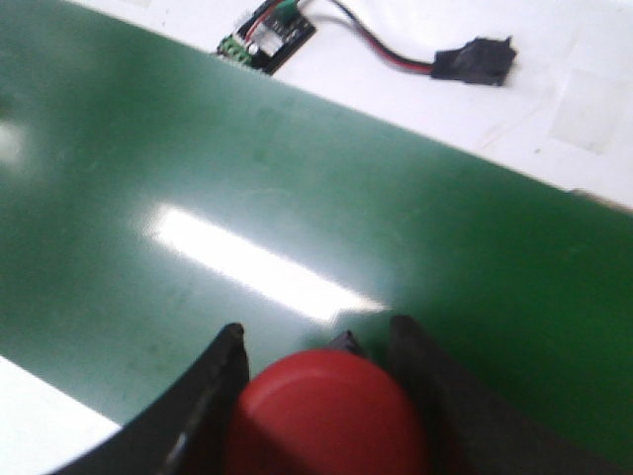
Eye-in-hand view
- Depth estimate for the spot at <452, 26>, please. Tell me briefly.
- The spot at <452, 26> has a depth from the camera of 274 millimetres.
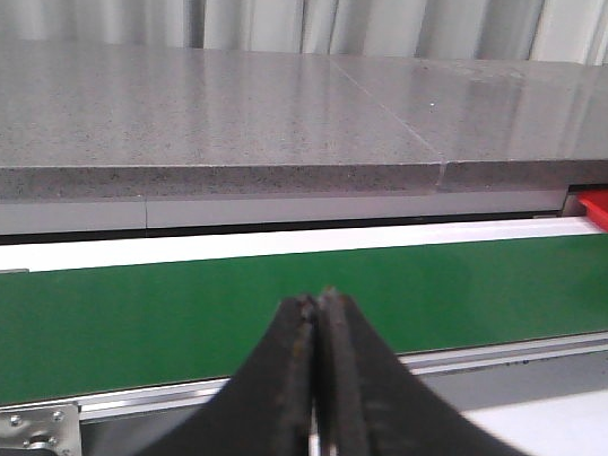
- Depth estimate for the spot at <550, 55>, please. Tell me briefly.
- The spot at <550, 55> has a depth from the camera of 1413 millimetres.
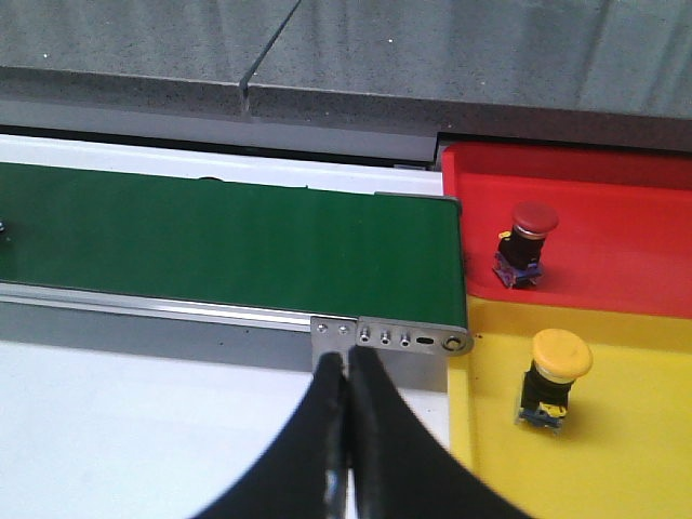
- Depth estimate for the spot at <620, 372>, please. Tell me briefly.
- The spot at <620, 372> has a depth from the camera of 420 millimetres.
